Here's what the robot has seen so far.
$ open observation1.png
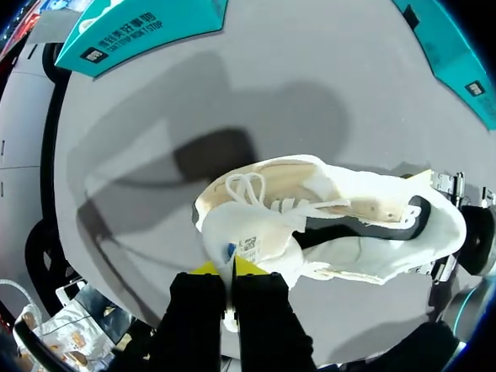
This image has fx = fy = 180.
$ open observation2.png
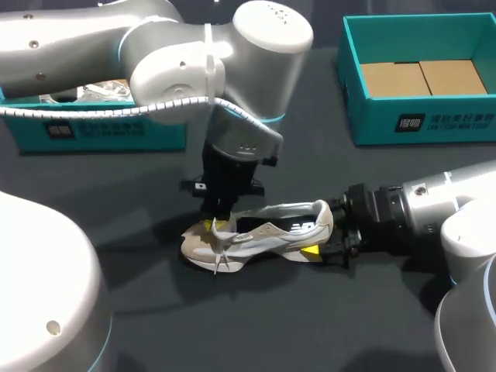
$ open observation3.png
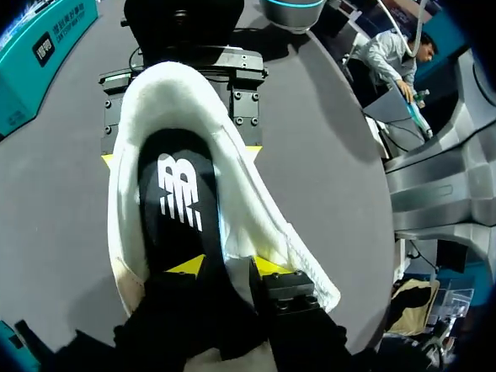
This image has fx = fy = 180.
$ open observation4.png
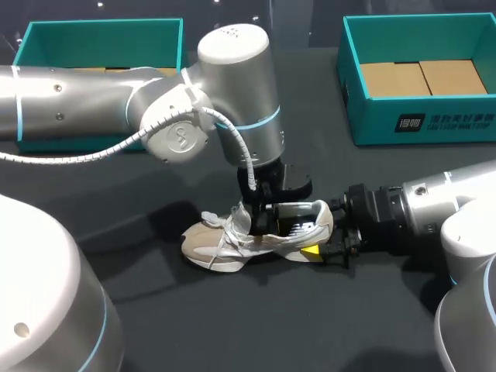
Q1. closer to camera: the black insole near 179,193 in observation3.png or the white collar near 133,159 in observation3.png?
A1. the white collar

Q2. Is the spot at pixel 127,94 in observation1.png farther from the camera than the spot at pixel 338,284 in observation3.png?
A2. yes

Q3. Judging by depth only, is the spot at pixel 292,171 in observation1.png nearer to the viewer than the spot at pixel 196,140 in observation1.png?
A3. yes

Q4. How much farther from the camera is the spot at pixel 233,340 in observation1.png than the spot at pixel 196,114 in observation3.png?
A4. 0.151 m

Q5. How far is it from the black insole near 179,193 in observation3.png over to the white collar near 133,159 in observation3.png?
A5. approximately 0.046 m

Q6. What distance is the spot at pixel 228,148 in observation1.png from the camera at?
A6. approximately 0.217 m

